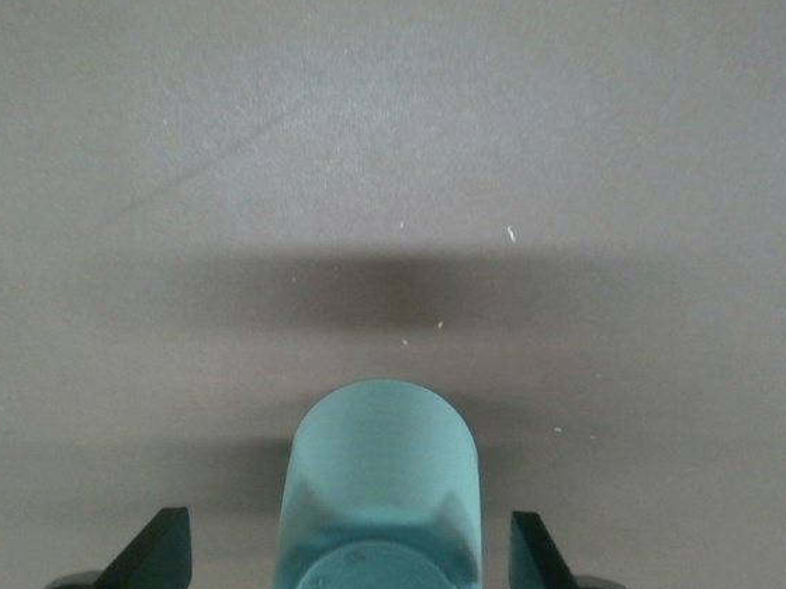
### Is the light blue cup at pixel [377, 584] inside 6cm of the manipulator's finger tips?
Yes

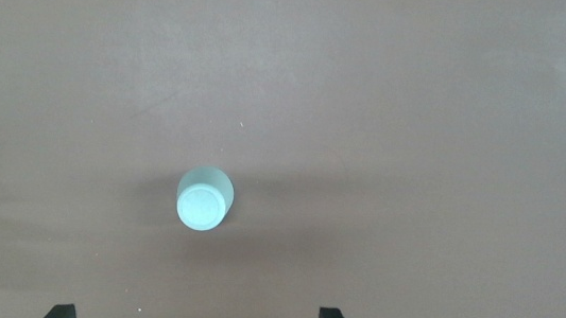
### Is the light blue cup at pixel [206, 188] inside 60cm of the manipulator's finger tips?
Yes

